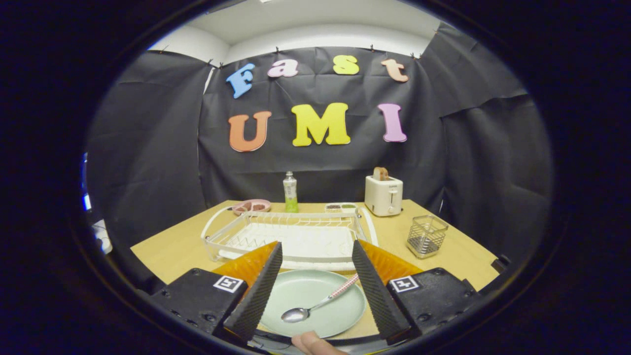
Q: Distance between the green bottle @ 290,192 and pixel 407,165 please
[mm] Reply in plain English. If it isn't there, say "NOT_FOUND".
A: Pixel 407,165 lies at a distance from the green bottle @ 290,192 of about 753 millimetres.
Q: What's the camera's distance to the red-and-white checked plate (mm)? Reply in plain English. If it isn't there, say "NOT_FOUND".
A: NOT_FOUND
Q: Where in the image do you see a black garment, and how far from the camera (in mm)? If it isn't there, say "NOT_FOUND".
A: NOT_FOUND
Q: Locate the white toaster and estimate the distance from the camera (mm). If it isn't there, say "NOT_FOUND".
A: 384,195, 612 millimetres
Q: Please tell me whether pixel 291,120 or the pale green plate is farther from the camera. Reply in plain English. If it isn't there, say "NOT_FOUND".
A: From the camera's viewpoint, the farther of pixel 291,120 and the pale green plate is pixel 291,120.
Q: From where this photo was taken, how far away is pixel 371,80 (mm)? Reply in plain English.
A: The distance between the lens and pixel 371,80 is 840 millimetres.
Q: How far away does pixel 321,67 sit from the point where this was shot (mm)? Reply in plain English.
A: Pixel 321,67 lies at roughly 847 millimetres from the camera.
